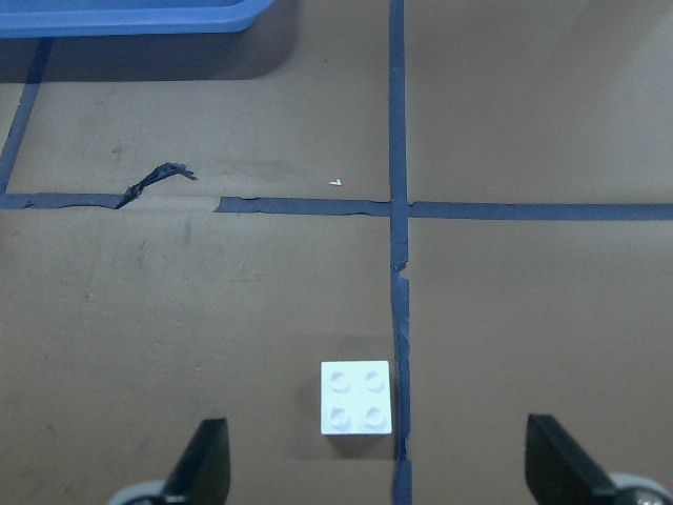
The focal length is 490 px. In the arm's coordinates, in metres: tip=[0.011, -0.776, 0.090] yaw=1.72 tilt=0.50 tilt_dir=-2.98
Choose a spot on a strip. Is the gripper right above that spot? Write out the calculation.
Strip: pixel (229, 204)
Spot straight below the gripper: (367, 440)
Error right in the image ~ -0.074 m
Error up in the image ~ 0.128 m
Image right, in the arm's axes = (cos(yaw), sin(yaw)) = (cos(1.72), sin(1.72)) = (-0.149, 0.989)
Image up, in the arm's axes = (-sin(yaw), cos(yaw)) = (-0.989, -0.149)
Move = error right * image right + error up * image up = -0.074 * (-0.149, 0.989) + 0.128 * (-0.989, -0.149) = (-0.116, -0.092) m
Target = tip + move = (0.011, -0.776) + (-0.116, -0.092) = (-0.105, -0.868) m
Distance to move = sqrt((-0.116)**2 + (-0.092)**2) = 0.148 m
Lined up (within 0.02 m)? 0.148 >= 0.02, so no
